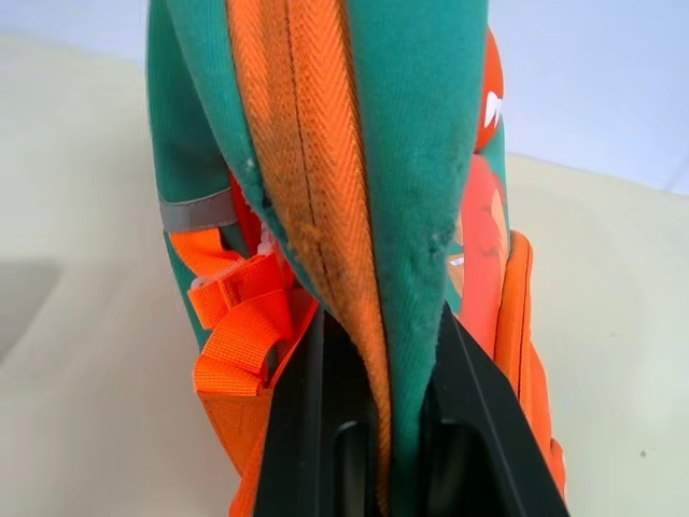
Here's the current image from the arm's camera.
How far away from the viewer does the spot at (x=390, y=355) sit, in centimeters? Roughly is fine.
That's 6 cm.

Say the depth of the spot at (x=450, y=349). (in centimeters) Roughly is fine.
The spot at (x=450, y=349) sits about 7 cm away.

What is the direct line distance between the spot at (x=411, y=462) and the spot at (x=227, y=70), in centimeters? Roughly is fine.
I get 6 cm.

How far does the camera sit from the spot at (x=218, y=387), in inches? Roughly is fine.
Approximately 4 in.

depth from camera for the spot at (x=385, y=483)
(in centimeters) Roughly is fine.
Around 6 cm.

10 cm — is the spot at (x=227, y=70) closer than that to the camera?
Yes

